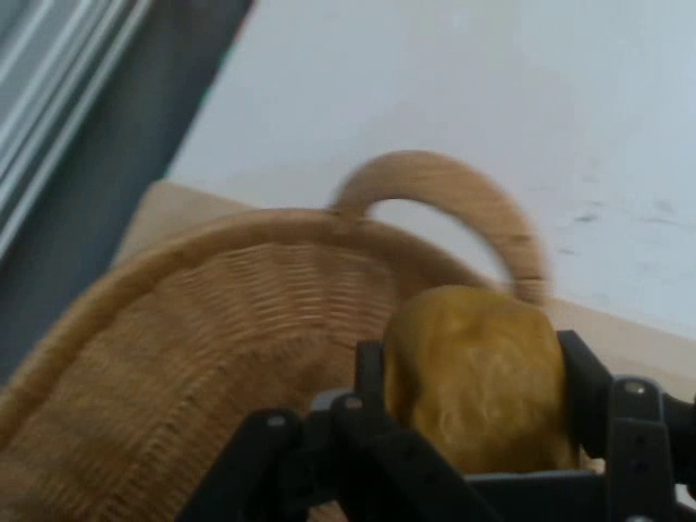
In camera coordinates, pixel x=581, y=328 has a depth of 36.8 centimetres.
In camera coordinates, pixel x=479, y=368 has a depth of 15.5 centimetres.
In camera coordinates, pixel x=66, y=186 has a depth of 44.0 centimetres.
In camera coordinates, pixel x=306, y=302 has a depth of 36.2 centimetres.
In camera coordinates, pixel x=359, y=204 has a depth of 31.2 centimetres.
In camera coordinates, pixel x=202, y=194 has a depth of 41.1 centimetres.
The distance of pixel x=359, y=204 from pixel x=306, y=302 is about 7.6 centimetres.
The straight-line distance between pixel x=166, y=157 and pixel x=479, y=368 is 35.1 centimetres.
